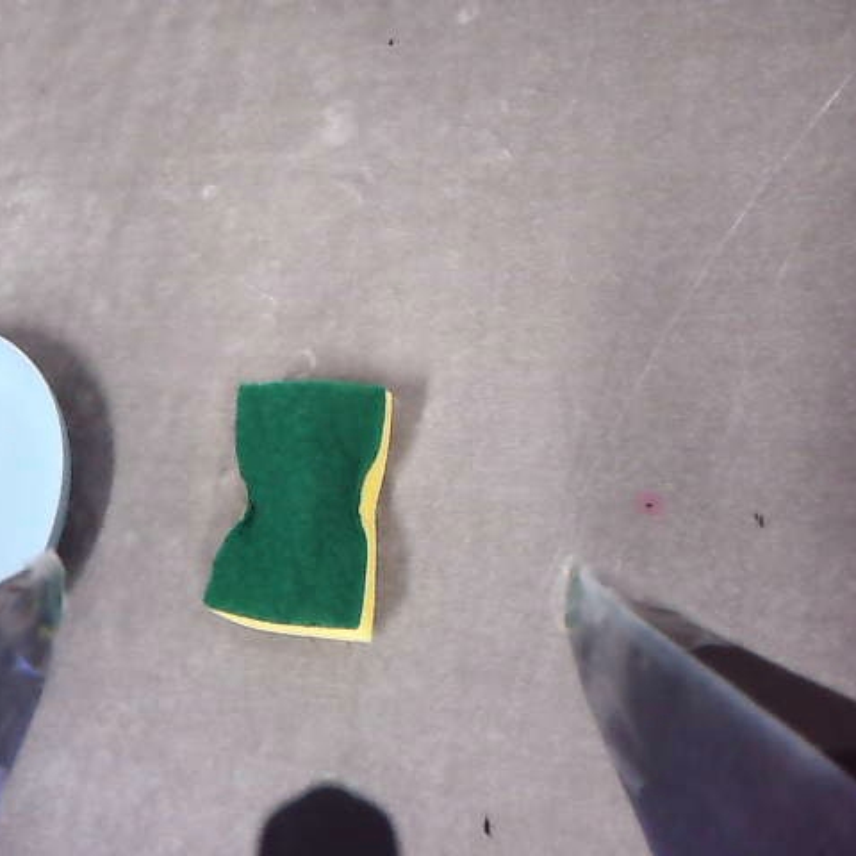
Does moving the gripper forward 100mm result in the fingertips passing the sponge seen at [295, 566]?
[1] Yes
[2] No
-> 2
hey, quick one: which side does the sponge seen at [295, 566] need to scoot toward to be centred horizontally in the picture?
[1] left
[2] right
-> 2
